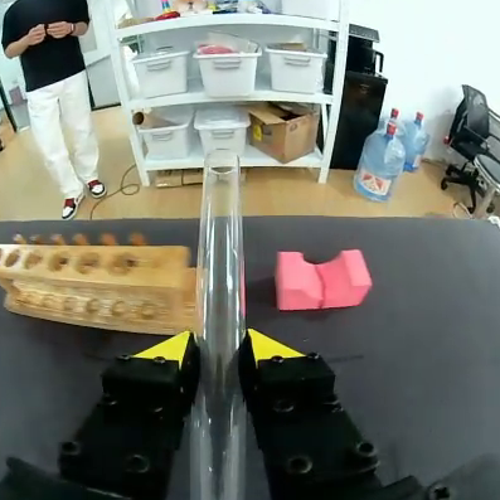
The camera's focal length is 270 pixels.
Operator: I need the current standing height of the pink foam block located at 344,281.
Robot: It stands 40 mm high.
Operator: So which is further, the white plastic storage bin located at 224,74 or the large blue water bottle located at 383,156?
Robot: The large blue water bottle is farther.
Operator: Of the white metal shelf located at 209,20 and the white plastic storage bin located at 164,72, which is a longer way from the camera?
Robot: The white plastic storage bin is more distant.
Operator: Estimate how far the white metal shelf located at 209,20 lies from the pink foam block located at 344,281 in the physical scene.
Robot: That's roughly 1275 mm.
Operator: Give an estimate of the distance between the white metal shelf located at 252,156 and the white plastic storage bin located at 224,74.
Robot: 564 mm
